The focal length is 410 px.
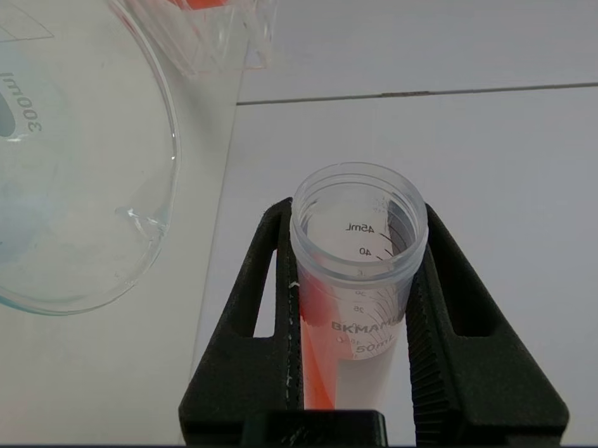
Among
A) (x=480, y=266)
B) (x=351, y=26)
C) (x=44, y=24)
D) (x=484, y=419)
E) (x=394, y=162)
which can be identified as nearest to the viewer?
(x=484, y=419)

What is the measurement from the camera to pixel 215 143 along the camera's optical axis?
39.2cm

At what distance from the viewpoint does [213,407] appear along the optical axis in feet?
0.226

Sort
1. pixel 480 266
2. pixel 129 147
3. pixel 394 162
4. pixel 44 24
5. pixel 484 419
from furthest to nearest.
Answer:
pixel 394 162, pixel 480 266, pixel 129 147, pixel 44 24, pixel 484 419

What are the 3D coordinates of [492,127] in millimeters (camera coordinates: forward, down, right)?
(354, -85, 169)

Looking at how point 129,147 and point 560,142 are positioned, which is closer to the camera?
point 129,147

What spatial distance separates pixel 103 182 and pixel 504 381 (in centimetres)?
24.3

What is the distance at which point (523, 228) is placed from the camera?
32.2 cm

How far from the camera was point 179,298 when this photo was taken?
13.18 inches

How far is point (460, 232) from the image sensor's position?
0.333 meters

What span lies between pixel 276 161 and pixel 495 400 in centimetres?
34.9

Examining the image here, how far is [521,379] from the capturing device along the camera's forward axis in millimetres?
70

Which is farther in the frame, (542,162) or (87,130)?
(542,162)

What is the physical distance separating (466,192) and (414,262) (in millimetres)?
274

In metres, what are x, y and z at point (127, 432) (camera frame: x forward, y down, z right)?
(0.272, 0.137, -0.113)

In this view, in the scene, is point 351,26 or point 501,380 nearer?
point 501,380

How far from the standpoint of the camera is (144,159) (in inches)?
11.39

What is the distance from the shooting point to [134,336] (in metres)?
0.281

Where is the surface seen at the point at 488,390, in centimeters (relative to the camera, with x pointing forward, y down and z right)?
(6.8, 2.8, 3.2)

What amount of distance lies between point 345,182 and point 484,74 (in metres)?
0.323

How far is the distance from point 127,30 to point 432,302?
0.270 m

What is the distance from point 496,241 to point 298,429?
12.04 inches

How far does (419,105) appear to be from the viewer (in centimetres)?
37.9
